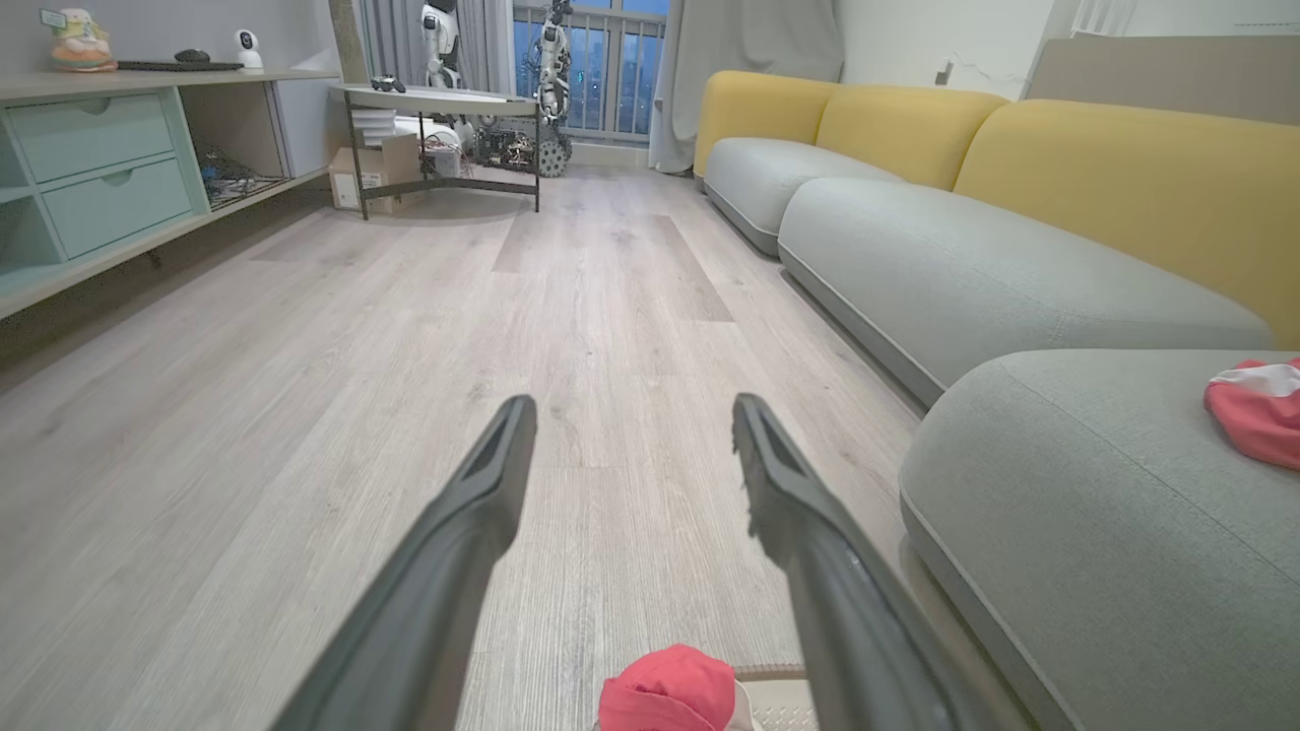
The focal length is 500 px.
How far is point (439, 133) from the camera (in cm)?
262.2
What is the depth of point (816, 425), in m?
1.000
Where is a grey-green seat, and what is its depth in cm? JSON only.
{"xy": [1103, 529], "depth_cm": 42.1}
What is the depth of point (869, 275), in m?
1.222
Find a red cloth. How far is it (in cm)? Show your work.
Location: (670, 693)
Edges: (603, 687), (734, 687)
Size in the image = 734 - 603 = 131 px
Actual size ≈ 10.7 cm
Distance from the camera = focal length * actual size / size in the image = 500 * 10.7 / 131 = 40.8 cm
